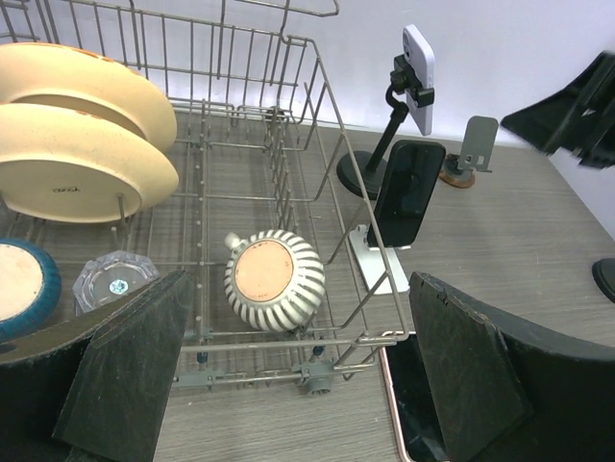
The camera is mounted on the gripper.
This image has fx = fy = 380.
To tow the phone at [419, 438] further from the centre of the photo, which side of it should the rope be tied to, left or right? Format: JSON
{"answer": "right"}
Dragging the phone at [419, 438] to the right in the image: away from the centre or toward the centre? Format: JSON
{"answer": "away from the centre"}
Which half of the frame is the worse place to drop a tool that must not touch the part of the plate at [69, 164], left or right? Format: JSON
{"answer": "left"}
